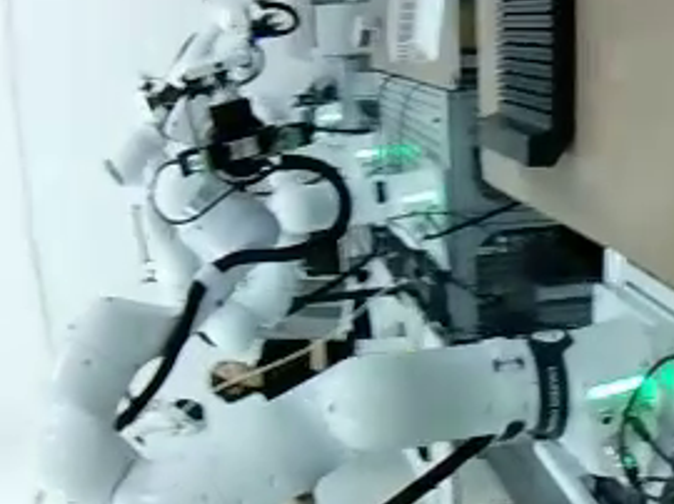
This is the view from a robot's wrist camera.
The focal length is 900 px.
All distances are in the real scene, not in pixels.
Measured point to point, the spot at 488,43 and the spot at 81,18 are 443 cm apart.
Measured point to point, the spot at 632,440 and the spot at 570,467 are 24 cm apart.
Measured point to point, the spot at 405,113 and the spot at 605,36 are 168 cm apart.
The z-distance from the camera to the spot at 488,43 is 105 cm.
